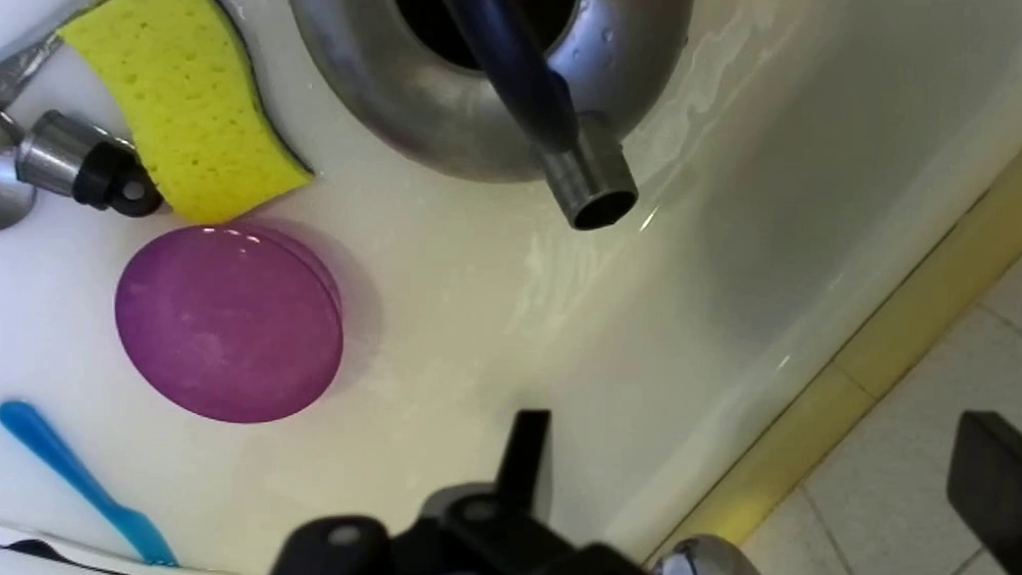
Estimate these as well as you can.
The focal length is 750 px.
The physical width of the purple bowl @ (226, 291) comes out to 11.9cm.
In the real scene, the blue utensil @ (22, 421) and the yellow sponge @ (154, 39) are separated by 26.2cm, point to point.
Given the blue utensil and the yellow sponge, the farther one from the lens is the blue utensil.
